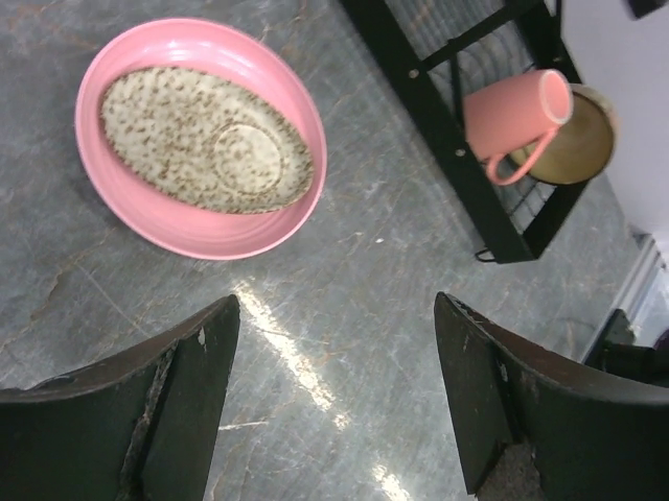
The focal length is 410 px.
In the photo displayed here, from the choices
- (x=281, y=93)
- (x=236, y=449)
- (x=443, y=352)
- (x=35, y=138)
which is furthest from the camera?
(x=281, y=93)

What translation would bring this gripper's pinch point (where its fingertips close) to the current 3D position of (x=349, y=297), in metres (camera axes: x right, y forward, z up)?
(0.011, 0.268, -0.028)

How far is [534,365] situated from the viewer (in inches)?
3.21

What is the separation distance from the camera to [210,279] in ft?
1.136

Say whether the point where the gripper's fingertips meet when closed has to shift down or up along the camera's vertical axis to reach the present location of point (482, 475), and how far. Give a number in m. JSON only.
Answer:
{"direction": "down", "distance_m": 0.036}

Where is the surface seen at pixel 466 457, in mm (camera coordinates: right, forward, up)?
(34, 111, -56)

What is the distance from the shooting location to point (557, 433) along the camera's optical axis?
63 millimetres

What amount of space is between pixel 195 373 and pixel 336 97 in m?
0.383

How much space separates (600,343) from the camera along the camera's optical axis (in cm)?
64.6

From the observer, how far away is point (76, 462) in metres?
0.061

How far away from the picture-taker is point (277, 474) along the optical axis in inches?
14.17

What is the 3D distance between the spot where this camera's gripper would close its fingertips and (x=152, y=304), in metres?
0.227

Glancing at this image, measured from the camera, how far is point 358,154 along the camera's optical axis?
0.441m

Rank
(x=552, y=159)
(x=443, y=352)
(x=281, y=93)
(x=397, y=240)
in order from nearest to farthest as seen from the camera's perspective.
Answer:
(x=443, y=352)
(x=281, y=93)
(x=397, y=240)
(x=552, y=159)

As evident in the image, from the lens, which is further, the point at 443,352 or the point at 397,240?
the point at 397,240

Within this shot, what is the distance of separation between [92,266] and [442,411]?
1.260 ft

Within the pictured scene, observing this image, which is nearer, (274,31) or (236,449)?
(236,449)

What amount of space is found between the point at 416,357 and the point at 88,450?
0.421 meters

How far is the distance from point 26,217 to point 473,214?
1.384 ft

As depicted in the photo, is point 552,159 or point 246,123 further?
point 552,159

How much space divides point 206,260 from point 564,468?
32.0 centimetres

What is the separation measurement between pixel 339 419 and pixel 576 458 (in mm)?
363

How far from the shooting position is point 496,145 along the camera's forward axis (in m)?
0.465

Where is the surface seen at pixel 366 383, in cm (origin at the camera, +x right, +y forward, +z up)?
(2.6, 41.7, -13.4)

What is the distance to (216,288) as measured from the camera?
0.349 meters

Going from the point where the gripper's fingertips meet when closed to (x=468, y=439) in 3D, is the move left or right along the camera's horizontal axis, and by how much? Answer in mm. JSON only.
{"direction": "right", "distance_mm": 36}

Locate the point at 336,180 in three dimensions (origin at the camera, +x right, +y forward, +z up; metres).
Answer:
(-0.005, 0.423, 0.074)
